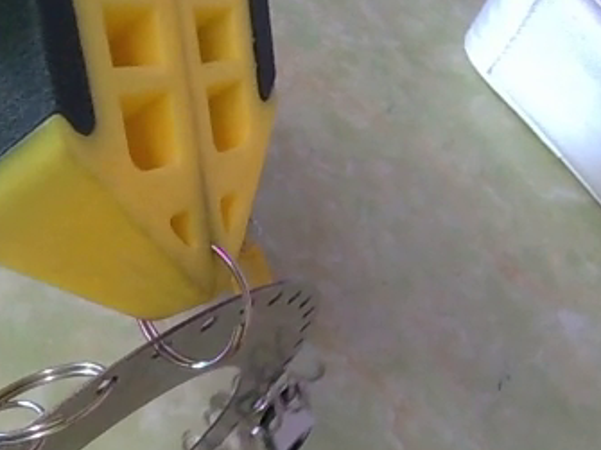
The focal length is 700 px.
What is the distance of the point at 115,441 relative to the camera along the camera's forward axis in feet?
0.939

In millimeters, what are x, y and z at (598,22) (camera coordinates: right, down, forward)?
(174, -118, 431)

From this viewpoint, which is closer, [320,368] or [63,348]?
[63,348]

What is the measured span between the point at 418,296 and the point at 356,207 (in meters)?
0.064

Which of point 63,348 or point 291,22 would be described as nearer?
point 63,348

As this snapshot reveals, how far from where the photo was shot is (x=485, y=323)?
382mm

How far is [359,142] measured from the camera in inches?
17.22

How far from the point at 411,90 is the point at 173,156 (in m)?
0.401

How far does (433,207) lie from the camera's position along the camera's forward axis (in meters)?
0.423

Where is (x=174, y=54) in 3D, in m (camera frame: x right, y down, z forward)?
(-0.018, -0.024, 0.098)

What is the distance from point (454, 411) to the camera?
0.344m

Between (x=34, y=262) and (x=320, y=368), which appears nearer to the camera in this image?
(x=34, y=262)

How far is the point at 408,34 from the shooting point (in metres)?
0.517

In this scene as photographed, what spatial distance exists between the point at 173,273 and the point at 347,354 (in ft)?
0.839

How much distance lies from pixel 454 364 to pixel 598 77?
0.667 ft

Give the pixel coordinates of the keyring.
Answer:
[56,422]

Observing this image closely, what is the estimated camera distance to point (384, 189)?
0.420m

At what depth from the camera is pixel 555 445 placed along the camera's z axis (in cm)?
35.0
